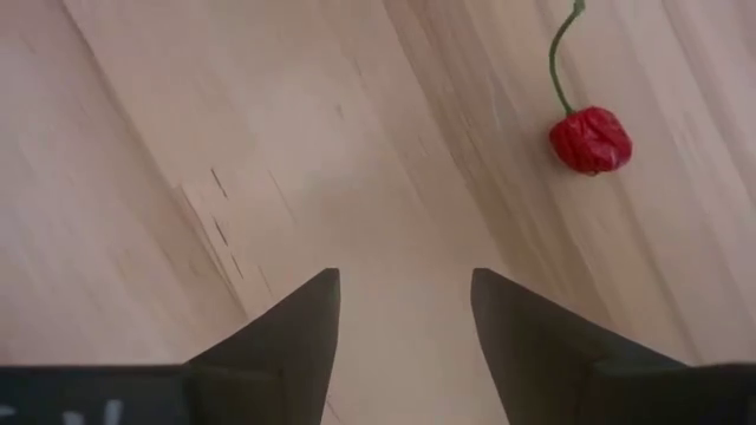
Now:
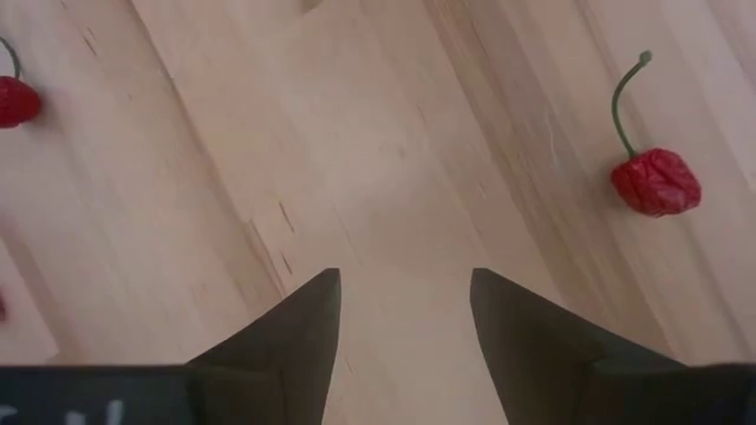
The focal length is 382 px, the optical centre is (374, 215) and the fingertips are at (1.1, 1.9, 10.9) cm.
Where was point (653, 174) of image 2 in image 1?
[588, 131]
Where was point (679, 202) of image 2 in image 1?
[612, 159]
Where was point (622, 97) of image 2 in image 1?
[559, 50]
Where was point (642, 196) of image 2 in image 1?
[578, 154]
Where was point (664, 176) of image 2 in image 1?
[598, 133]
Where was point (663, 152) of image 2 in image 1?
[598, 110]
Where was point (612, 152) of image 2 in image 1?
[550, 110]
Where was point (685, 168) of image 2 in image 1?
[618, 125]
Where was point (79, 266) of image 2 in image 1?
out of view
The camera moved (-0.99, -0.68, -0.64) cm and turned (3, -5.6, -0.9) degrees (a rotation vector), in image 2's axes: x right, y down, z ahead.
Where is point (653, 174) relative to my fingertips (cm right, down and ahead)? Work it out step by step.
In image 1: (588, 131)
Lens distortion: small
Without the rotation = (588, 131) rotated by (-3, 5.6, 0.9) degrees = (639, 151)
Shift in y = 151 − 174 = -23 px
Pixels from centre = 151 − 215 = -64 px
Depth = (focal length × move down − pixels from centre × move ahead) ÷ shift = (382 × (-0.68) − (-64) × (-0.64)) ÷ (-23) = (-259.76 − 40.96) ÷ (-23) = -300.72 ÷ (-23) = 13.1 cm
Right of the camera ≈ 9.7 cm
Down from the camera ≈ -1.5 cm
Offset = (right, down, depth) − fingertips = (9.7, -1.5, 13.1) − (1.1, 1.9, 10.9) = (8.6, -3.4, 2.2) cm
Between the fingers? no
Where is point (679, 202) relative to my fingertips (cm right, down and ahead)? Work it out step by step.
In image 1: (612, 159)
Lens distortion: small
Without the rotation = (612, 159) rotated by (-3, 5.6, 0.9) degrees = (666, 180)
Shift in y = 180 − 202 = -22 px
Pixels from centre = 180 − 215 = -35 px
Depth = (focal length × move down − pixels from centre × move ahead) ÷ shift = (382 × (-0.68) − (-35) × (-0.64)) ÷ (-22) = (-259.76 − 22.4) ÷ (-22) = -282.16 ÷ (-22) = 12.8 cm
Right of the camera ≈ 10.4 cm
Down from the camera ≈ -0.5 cm
Offset = (right, down, depth) − fingertips = (10.4, -0.5, 12.8) − (1.1, 1.9, 10.9) = (9.3, -2.4, 1.9) cm
Between the fingers? no
